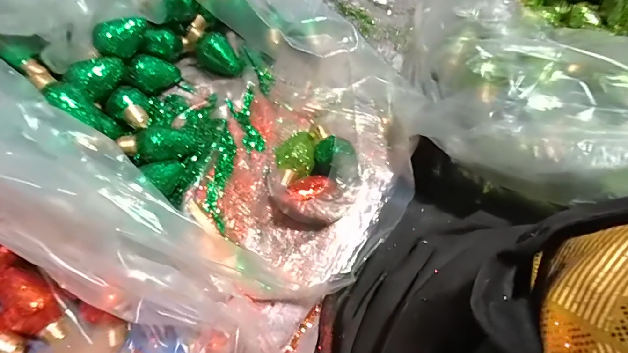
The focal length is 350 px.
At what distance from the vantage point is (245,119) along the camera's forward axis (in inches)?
19.93

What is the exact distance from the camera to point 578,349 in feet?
0.562

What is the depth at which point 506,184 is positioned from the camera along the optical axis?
15.04 inches

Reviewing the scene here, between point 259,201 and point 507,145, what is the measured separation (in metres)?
0.295

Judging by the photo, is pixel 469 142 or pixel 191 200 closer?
pixel 469 142

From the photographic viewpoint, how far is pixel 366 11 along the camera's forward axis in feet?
1.979

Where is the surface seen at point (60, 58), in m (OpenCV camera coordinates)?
(-0.321, -0.149, 0.442)

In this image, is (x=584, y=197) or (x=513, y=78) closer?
(x=584, y=197)

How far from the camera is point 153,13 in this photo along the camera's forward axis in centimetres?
49.7

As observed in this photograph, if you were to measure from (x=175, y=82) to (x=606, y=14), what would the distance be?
0.658m

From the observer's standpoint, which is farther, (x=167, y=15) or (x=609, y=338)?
(x=167, y=15)

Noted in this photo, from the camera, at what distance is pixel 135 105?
18.79 inches

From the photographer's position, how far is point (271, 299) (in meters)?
0.406

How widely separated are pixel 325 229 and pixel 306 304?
0.307 ft

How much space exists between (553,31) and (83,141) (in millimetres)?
545

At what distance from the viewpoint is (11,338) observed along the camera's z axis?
1.161ft

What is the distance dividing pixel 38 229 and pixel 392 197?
1.247 ft

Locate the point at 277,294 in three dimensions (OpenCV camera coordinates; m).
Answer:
(-0.042, 0.138, 0.408)

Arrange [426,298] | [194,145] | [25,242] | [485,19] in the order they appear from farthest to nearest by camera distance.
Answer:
[194,145] > [485,19] > [25,242] > [426,298]

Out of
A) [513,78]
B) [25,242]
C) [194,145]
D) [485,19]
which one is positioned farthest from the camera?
[194,145]

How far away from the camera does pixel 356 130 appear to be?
504 mm

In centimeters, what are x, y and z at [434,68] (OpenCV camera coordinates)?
(15.6, -13.9, 45.0)

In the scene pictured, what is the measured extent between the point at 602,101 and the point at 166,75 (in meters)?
0.540
